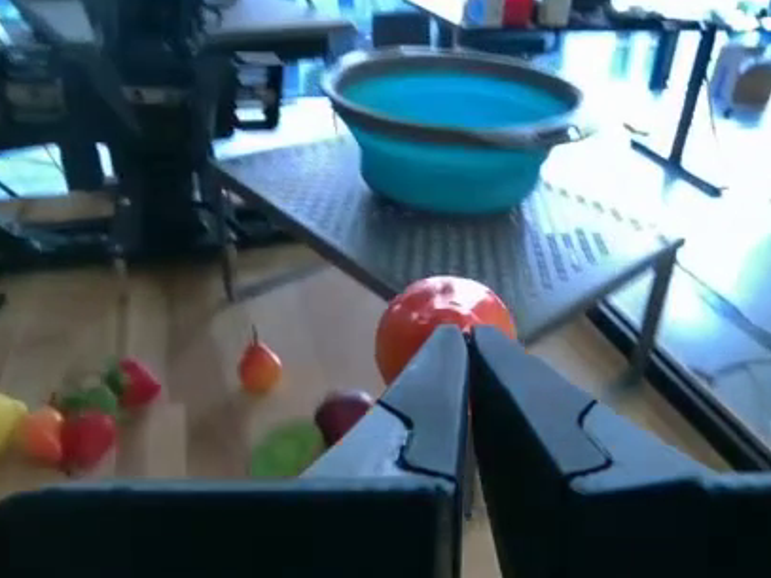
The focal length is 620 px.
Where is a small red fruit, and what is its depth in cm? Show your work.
Position in the image: (258, 362)
Edges: (249, 391), (270, 348)
Span in the image = sqrt((270 - 249)^2 + (391 - 348)^2) = 48 px
Physical span ≈ 3.5 cm
Depth = focal length * physical span / span in the image = 620 * 3.5 / 48 = 45.2 cm
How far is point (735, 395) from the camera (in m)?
1.711
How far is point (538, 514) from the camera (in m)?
0.066
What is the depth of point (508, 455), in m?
0.077
